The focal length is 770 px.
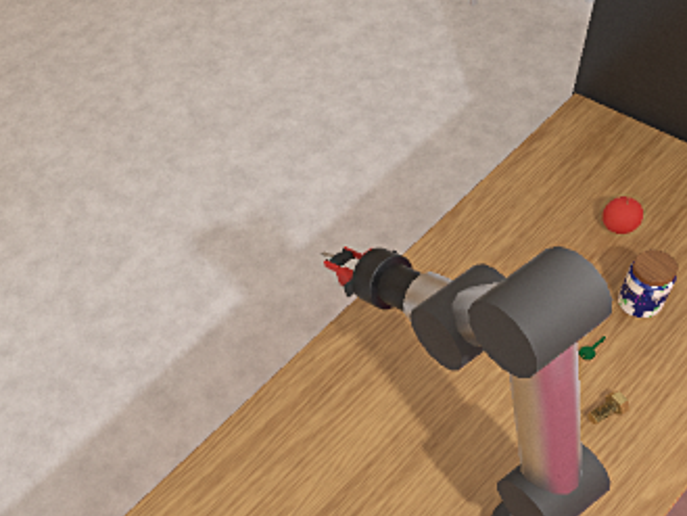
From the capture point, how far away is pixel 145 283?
216.8cm

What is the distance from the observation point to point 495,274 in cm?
87.7

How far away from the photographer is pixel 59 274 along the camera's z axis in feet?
7.25

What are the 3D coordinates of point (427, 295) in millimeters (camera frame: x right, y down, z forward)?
(96, 44, 903)

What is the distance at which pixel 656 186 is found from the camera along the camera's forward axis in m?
1.45

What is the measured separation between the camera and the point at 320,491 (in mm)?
1123

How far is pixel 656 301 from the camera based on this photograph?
1.24 meters

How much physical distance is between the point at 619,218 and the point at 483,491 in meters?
0.53

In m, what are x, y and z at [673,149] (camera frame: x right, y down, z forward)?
(0.600, -0.193, 1.503)

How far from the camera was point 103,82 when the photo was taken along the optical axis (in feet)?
8.99

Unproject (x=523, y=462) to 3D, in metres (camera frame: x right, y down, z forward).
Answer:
(0.201, 0.230, 0.864)

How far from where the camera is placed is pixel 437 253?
1.39 m

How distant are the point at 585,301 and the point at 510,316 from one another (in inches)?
2.83

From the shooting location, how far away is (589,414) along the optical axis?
1.16 m
